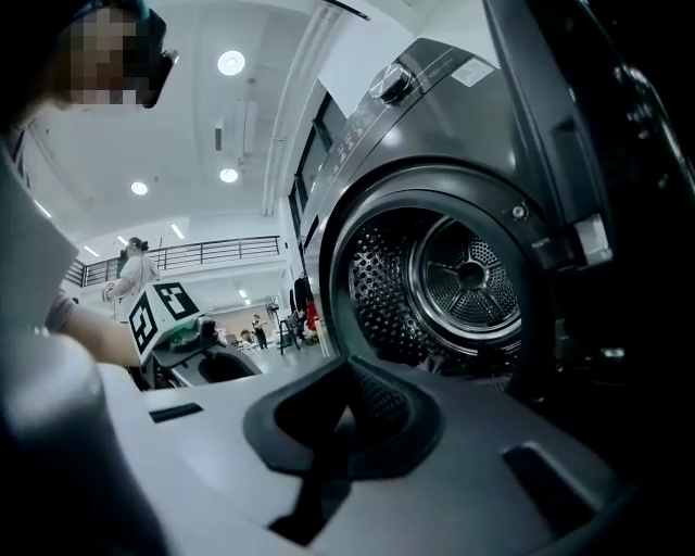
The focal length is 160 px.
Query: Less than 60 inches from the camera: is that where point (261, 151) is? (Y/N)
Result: N
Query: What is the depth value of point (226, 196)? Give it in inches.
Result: Close to 173.4 inches.
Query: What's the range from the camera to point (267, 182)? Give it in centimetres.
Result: Approximately 444.7 centimetres.
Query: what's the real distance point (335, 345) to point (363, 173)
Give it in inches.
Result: Around 16.1 inches, point to point.
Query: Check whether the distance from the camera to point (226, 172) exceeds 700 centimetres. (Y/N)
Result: N
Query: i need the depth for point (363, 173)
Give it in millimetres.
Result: Close to 225 millimetres.
